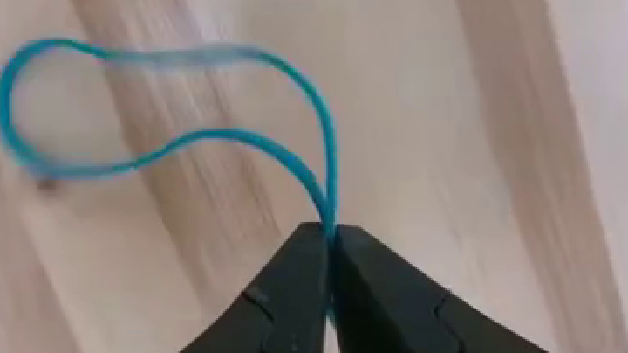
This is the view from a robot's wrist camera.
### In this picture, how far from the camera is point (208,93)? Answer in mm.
129

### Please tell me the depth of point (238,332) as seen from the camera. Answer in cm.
6.5

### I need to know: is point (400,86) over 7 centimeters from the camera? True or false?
true

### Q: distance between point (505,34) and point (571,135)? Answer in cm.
2.8

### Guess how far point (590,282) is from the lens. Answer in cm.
14.0

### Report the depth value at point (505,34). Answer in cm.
12.7

